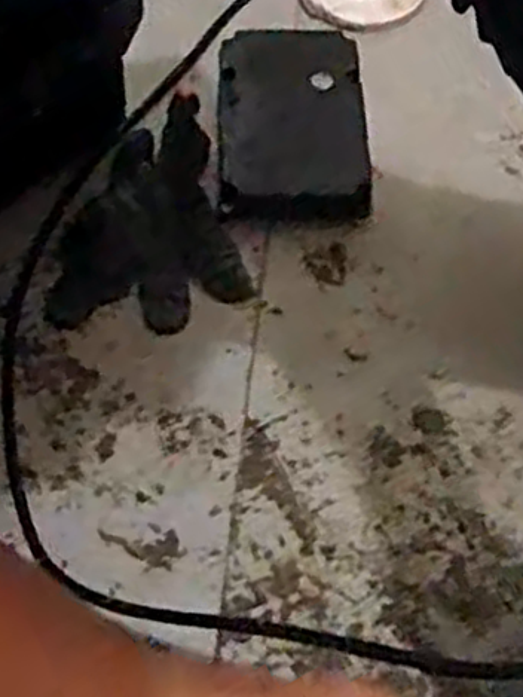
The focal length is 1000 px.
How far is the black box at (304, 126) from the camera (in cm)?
67.0
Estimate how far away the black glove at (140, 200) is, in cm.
61.7
